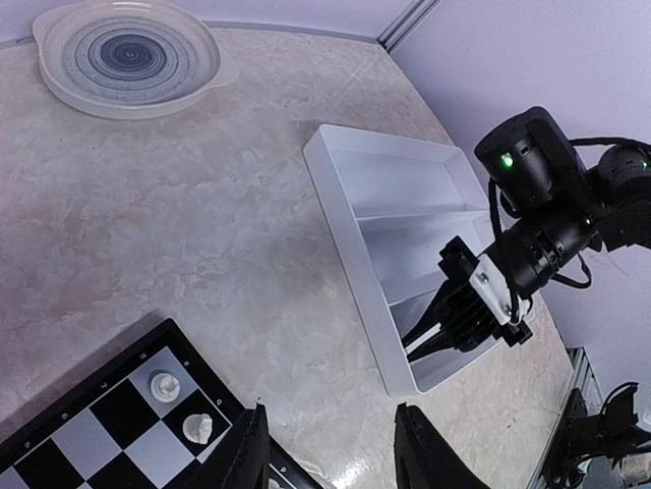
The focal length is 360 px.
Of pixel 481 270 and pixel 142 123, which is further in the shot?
pixel 142 123

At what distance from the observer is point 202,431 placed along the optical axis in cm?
18.8

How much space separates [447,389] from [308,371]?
161 millimetres

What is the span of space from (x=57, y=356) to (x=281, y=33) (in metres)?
0.467

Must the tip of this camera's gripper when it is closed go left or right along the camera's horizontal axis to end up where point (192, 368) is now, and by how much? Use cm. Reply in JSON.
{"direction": "left", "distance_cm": 8.5}

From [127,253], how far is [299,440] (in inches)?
7.20

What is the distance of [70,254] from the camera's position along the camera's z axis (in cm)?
20.3

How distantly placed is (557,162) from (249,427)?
253 mm

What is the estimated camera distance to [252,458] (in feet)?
0.261

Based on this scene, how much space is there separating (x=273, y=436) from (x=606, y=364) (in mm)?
684

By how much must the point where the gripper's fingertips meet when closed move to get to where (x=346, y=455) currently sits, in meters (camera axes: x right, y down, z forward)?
(0.014, 0.114, 0.155)

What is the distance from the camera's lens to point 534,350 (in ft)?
1.506

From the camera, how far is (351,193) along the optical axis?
1.219 ft

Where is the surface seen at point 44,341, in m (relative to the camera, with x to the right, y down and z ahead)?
(-0.177, 0.060, 0.172)

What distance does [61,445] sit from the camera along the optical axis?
0.141 metres

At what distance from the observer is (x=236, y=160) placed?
1.024 ft

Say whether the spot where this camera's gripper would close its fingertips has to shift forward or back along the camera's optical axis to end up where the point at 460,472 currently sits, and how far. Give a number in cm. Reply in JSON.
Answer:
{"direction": "back", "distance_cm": 3.5}

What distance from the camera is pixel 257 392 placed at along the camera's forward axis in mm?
237

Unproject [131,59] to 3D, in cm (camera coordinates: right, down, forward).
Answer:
(-18.8, -17.9, 27.9)

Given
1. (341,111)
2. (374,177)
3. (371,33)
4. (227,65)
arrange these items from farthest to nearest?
(371,33) → (341,111) → (374,177) → (227,65)

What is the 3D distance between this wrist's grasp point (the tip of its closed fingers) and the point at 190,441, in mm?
140

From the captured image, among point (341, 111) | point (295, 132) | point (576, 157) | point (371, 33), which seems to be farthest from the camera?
point (371, 33)

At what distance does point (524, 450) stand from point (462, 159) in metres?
0.419

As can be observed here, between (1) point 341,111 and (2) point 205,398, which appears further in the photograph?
(1) point 341,111

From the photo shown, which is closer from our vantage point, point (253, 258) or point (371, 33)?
point (253, 258)

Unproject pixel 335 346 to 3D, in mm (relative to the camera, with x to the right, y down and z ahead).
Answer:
(7, 83, 288)

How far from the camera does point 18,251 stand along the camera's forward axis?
181 millimetres
